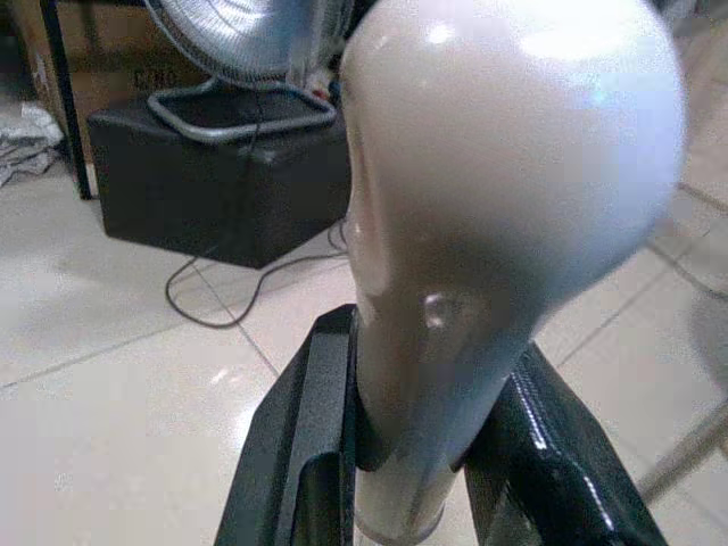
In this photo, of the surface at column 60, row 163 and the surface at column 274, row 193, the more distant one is the surface at column 60, row 163.
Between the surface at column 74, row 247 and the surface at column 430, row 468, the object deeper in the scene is the surface at column 74, row 247.
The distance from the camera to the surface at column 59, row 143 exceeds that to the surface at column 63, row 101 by 17 centimetres.
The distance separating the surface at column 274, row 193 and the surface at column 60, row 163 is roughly 61 centimetres.
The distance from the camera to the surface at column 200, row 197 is 91 centimetres.
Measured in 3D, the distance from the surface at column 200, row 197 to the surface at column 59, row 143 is 48 centimetres.
